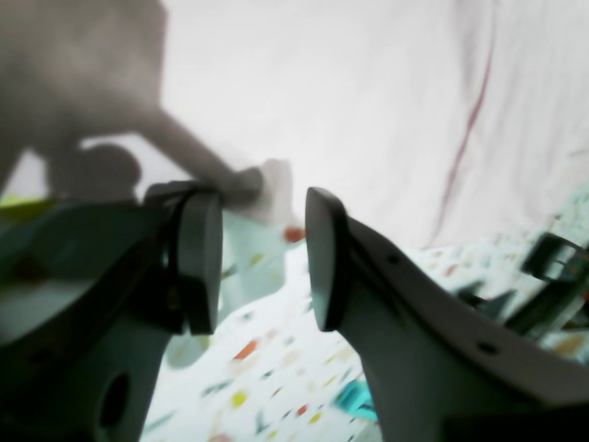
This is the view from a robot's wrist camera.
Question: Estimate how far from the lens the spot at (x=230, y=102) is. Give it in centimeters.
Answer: 11.2 centimeters.

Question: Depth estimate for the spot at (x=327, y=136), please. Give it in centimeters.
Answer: 14.5 centimeters.

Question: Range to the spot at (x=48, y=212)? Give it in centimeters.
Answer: 9.3 centimeters.

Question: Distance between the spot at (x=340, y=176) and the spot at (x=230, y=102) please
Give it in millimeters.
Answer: 67 millimeters.

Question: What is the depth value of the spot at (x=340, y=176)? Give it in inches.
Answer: 6.3 inches.

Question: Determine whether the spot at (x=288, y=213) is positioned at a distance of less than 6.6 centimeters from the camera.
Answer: No.

